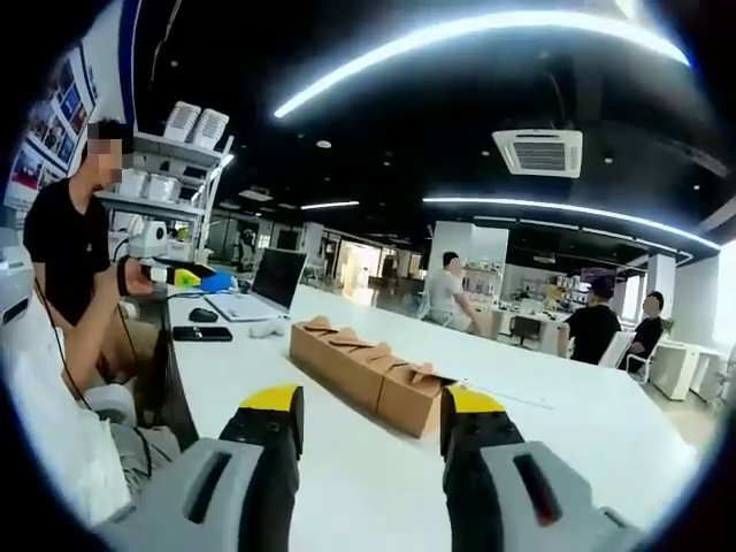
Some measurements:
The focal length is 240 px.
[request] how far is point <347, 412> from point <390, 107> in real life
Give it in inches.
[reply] about 107 inches
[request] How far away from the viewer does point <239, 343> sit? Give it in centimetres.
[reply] about 55 centimetres
